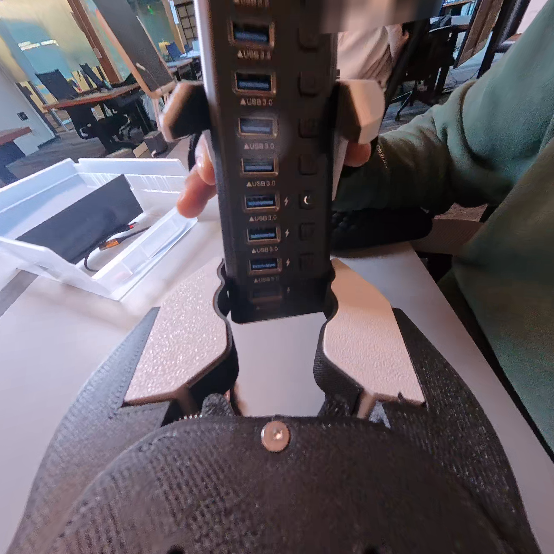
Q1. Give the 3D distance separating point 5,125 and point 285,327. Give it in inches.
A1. 256.4

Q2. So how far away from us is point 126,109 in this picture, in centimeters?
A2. 306.3

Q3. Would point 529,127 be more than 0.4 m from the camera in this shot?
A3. no

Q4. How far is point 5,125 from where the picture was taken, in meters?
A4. 3.968

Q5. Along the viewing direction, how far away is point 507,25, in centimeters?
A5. 42.0

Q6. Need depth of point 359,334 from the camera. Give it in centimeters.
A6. 7.9

